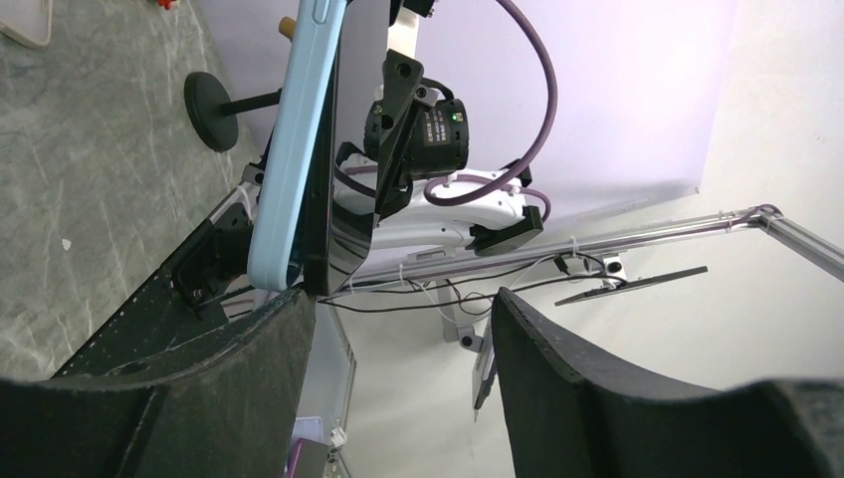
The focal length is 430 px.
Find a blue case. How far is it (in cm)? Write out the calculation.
Position in the image: (286, 196)
Edge pixels: (273, 138), (312, 146)
Size in the image = √((312 - 273)² + (146 - 138)²) = 40 px
Real size ≈ 1.1 cm
Distance = focal length × real size / size in the image = 430 × 1.1 / 40 = 11.8 cm
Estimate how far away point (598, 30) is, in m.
0.733
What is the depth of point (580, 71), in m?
0.766
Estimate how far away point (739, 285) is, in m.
1.154
